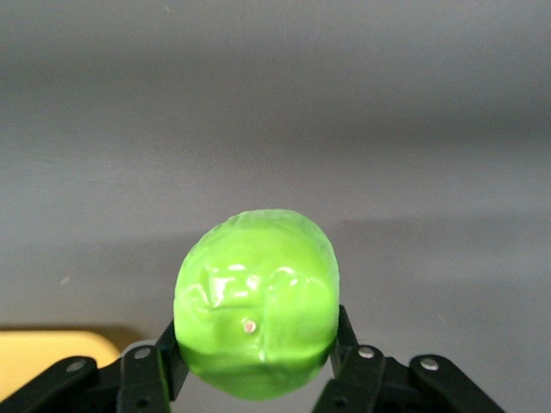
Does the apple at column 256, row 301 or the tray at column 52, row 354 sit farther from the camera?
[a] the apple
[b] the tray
b
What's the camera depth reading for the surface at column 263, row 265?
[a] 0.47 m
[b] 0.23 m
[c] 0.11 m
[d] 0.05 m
c
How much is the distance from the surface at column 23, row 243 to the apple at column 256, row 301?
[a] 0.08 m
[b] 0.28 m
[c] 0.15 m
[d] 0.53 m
b
